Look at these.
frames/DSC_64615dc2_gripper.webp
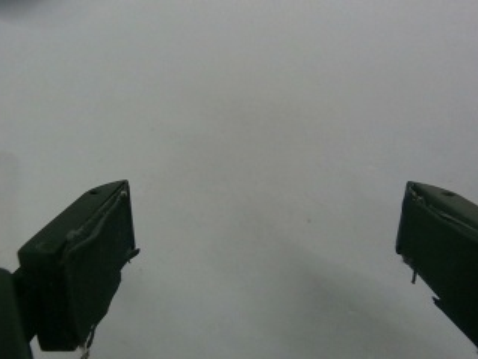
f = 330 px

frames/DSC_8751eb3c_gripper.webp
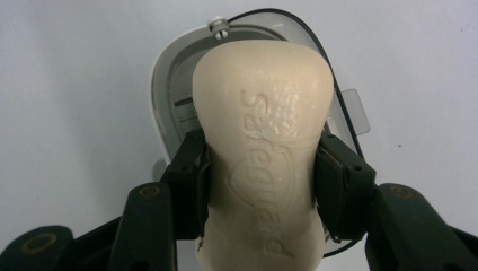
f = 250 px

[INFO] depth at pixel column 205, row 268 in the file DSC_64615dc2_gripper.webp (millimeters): 135
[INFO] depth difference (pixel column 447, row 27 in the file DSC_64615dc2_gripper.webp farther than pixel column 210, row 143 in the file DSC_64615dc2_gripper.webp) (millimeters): 55
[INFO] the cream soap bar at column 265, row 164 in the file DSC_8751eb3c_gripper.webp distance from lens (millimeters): 80
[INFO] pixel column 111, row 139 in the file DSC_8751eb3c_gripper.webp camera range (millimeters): 160
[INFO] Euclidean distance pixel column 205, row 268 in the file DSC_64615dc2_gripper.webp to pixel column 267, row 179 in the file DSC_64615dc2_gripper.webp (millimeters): 52
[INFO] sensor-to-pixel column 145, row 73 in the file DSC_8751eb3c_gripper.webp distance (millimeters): 163
